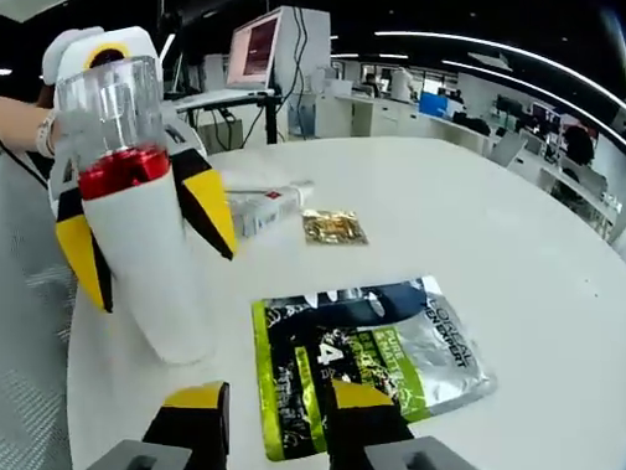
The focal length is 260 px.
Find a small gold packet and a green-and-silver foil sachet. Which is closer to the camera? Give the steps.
Small gold packet: at (334, 227), depth ≈ 27.8 cm
Green-and-silver foil sachet: at (362, 360), depth ≈ 15.1 cm
Depths: 15.1 < 27.8
Closer: green-and-silver foil sachet
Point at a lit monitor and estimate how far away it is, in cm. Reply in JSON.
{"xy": [259, 48], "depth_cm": 52.1}
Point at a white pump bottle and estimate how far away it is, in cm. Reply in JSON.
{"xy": [139, 236], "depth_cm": 9.1}
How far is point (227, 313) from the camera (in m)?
0.19
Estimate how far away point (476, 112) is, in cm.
332.2
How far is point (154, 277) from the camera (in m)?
0.10
